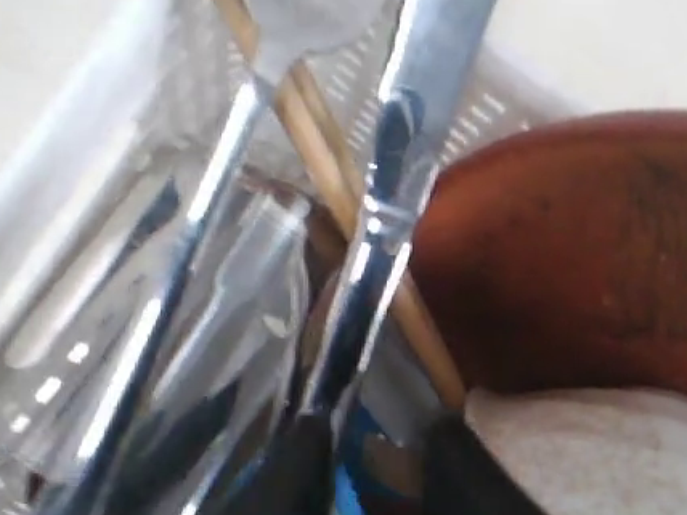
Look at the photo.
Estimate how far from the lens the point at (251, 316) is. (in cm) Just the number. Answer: 15.0
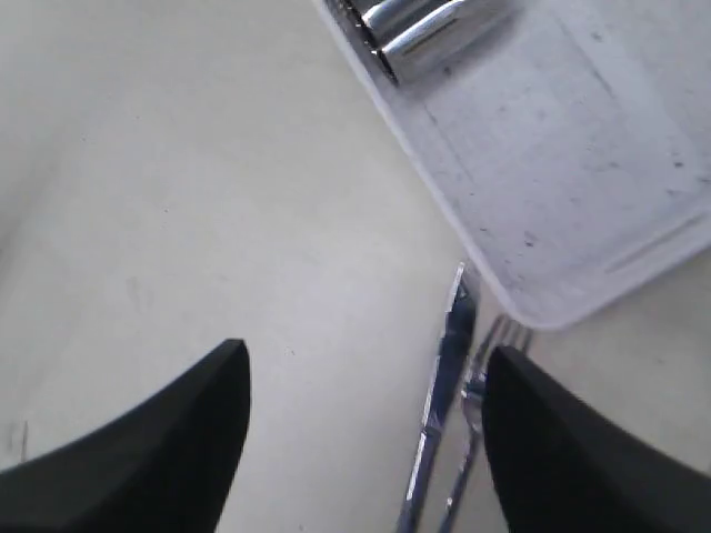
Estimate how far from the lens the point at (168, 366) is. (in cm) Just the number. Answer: 35.0
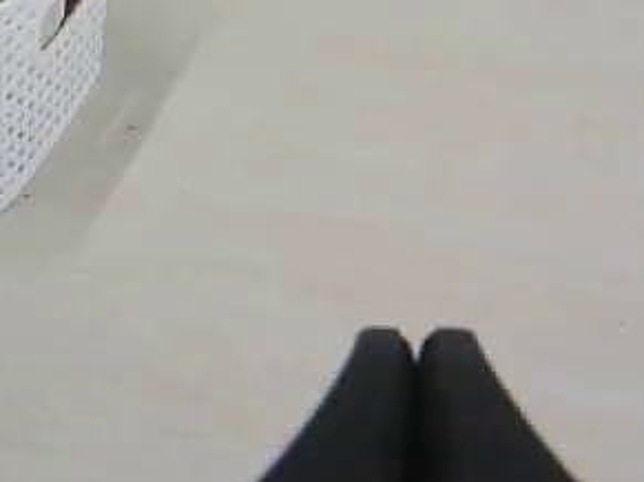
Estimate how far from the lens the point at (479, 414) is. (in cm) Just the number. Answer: 9.6
